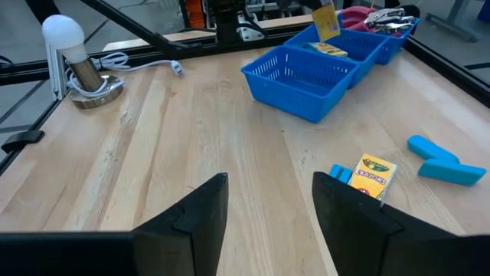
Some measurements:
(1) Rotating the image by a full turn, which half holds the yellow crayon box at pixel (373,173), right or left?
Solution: right
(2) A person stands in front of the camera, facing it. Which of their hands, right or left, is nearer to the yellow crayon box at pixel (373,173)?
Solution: left
